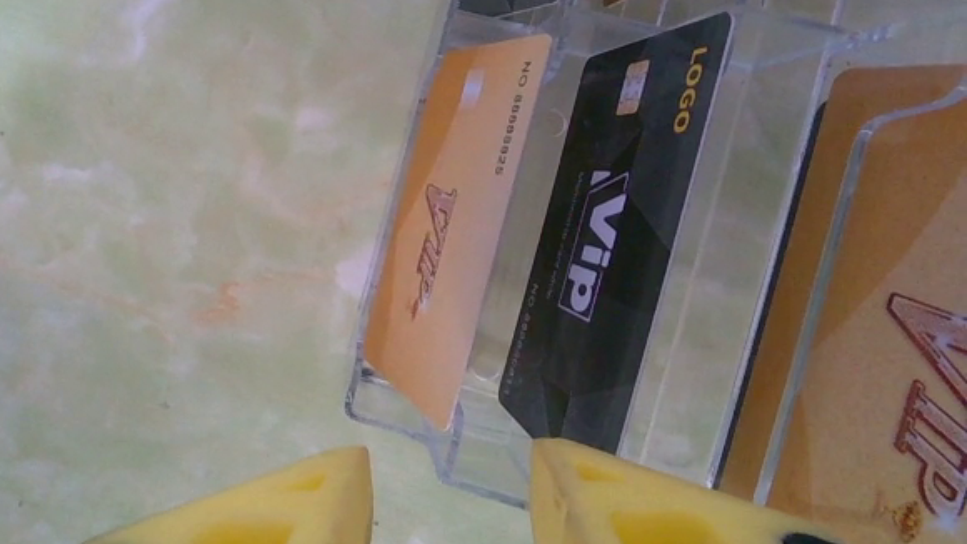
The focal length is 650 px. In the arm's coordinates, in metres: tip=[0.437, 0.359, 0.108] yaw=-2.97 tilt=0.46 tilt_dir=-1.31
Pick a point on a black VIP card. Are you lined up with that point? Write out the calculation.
Black VIP card: pixel (609, 259)
Going straight down, the gripper lands at: (458, 396)
Error right in the image: about 0.030 m
Error up in the image: about 0.029 m
Image right, in the arm's axes = (cos(yaw), sin(yaw)) = (cos(-2.97), sin(-2.97)) = (-0.985, -0.171)
Image up, in the arm's axes = (-sin(yaw), cos(yaw)) = (0.171, -0.985)
Move = error right * image right + error up * image up = 0.030 * (-0.985, -0.171) + 0.029 * (0.171, -0.985) = (-0.025, -0.034) m
Goal = tip + move = (0.437, 0.359) + (-0.025, -0.034) = (0.412, 0.325) m
Distance to move = sqrt((-0.025)^2 + (-0.034)^2) = 0.042 m
Lined up (within 0.02 m)? 0.042 >= 0.02, so no
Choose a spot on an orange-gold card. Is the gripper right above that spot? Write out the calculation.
Orange-gold card: pixel (442, 234)
Going straight down, the gripper lands at: (458, 396)
Error right in the image: about -0.003 m
Error up in the image: about 0.034 m
Image right, in the arm's axes = (cos(yaw), sin(yaw)) = (cos(-2.97), sin(-2.97)) = (-0.985, -0.171)
Image up, in the arm's axes = (-sin(yaw), cos(yaw)) = (0.171, -0.985)
Move = error right * image right + error up * image up = -0.003 * (-0.985, -0.171) + 0.034 * (0.171, -0.985) = (0.009, -0.033) m
Goal = tip + move = (0.437, 0.359) + (0.009, -0.033) = (0.446, 0.326) m
Distance to move = sqrt(0.009^2 + (-0.033)^2) = 0.034 m
Lined up (within 0.02 m)? 0.034 >= 0.02, so no
